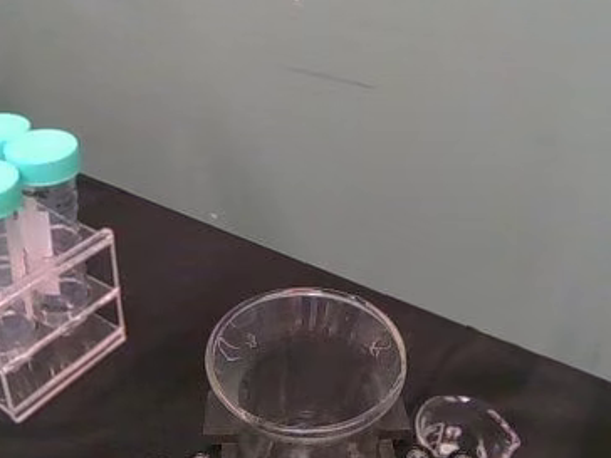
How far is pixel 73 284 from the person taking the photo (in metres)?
0.333

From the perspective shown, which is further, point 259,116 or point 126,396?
point 259,116

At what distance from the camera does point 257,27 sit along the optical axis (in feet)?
2.649

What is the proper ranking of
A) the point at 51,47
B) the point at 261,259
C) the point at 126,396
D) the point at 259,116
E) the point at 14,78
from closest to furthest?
1. the point at 126,396
2. the point at 261,259
3. the point at 259,116
4. the point at 51,47
5. the point at 14,78

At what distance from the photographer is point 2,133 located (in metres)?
0.315

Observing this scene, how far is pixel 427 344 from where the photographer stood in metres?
0.387

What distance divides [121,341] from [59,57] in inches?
31.11

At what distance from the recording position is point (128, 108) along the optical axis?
39.42 inches

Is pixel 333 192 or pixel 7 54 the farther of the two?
pixel 7 54

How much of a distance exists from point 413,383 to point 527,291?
48.2cm

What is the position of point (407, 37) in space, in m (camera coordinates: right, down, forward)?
(0.110, -0.208, 0.712)

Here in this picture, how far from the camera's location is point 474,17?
662 millimetres

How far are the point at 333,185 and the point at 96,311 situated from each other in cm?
53.1

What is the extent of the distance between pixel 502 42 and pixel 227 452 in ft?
1.997

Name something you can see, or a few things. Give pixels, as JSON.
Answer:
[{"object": "small beaker", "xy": [469, 435]}]

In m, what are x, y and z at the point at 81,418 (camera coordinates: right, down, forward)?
(-0.112, 0.094, 0.330)

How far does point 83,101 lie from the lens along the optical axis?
1050 millimetres

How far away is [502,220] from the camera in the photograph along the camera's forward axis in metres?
0.767
